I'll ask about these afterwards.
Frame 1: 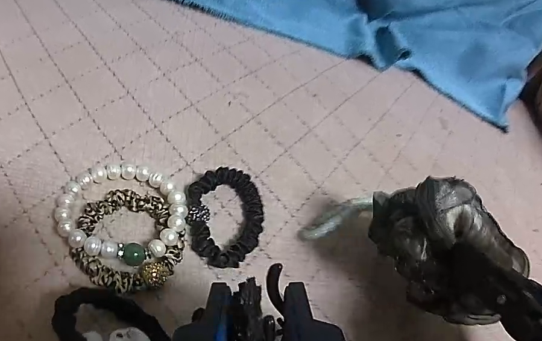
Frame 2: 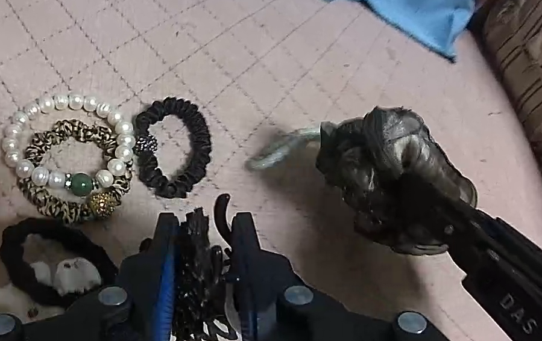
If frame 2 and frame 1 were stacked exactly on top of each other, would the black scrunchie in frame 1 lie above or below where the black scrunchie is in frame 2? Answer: below
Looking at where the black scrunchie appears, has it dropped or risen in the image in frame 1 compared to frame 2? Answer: dropped
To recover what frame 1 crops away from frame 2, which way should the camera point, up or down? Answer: down
